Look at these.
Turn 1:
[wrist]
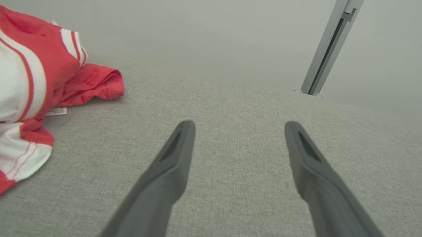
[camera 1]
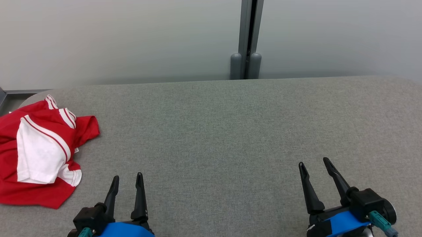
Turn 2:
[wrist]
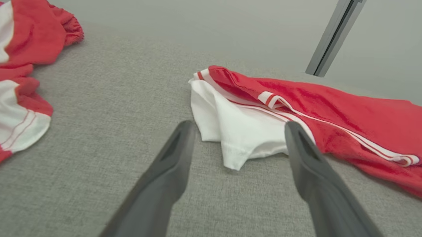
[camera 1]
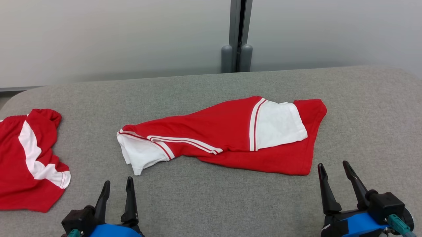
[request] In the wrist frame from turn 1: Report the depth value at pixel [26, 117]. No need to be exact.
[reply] About 9 inches.
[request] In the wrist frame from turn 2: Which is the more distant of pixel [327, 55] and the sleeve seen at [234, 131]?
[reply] Pixel [327, 55].
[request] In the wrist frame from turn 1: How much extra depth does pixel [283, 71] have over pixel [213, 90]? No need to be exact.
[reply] About 13 inches.
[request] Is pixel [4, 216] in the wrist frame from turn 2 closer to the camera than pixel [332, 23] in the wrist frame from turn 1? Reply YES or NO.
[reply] YES.
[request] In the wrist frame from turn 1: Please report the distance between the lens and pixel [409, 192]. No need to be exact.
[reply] About 9 inches.
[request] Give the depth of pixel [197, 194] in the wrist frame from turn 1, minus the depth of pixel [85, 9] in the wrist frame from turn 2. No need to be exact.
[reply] -20 inches.
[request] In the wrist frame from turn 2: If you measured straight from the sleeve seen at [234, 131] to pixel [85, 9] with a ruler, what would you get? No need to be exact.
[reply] About 28 inches.
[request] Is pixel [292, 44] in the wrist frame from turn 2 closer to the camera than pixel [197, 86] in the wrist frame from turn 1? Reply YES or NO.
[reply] NO.
